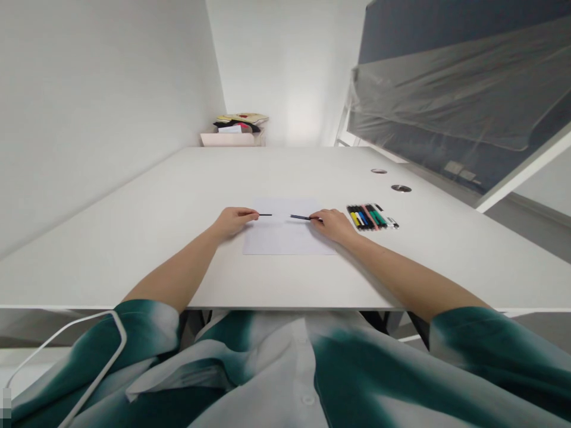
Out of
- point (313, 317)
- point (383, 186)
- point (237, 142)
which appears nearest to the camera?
point (313, 317)

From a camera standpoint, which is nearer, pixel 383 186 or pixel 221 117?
pixel 383 186

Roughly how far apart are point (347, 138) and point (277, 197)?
1.56 meters

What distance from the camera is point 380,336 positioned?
311 mm

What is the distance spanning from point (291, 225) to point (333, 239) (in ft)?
0.44

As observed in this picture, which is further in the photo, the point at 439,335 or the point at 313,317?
the point at 313,317

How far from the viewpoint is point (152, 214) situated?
0.52 m

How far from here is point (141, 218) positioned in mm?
509

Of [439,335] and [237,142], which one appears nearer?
[439,335]

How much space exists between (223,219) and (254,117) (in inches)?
77.44

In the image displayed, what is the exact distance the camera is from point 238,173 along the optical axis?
2.750ft

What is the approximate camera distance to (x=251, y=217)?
0.45 m

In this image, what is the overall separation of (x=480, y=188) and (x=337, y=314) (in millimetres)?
804

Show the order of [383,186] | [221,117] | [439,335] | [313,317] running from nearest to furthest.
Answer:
[439,335], [313,317], [383,186], [221,117]

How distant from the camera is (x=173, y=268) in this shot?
29.6cm

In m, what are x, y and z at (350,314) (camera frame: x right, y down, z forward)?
(0.134, 0.278, 0.391)

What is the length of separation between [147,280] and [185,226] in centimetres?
23.8

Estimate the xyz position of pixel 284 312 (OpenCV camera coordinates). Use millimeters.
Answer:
(-2, 257, 361)

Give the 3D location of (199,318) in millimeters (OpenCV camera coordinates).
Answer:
(-234, 381, 488)

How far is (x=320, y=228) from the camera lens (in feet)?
1.44

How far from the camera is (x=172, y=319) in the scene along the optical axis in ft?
0.84

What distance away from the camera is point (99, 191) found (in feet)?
2.06

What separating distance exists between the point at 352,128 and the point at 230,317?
217.3 cm
